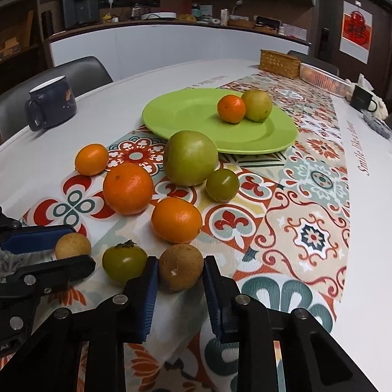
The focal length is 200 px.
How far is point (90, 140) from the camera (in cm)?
24.8
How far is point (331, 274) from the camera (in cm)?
12.0
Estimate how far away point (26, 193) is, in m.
0.186
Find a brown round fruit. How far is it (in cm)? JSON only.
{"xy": [181, 266], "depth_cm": 10.4}
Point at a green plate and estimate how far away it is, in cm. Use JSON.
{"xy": [188, 114], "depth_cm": 27.5}
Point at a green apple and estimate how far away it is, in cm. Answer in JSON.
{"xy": [191, 158], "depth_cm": 15.0}
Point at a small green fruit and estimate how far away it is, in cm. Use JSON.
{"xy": [222, 185], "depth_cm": 15.3}
